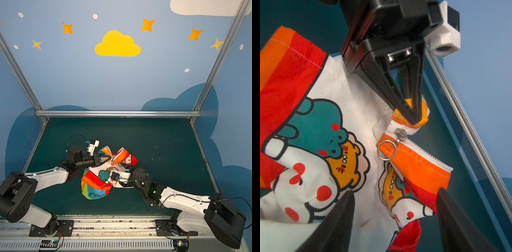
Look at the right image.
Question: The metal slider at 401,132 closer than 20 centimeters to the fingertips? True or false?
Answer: True.

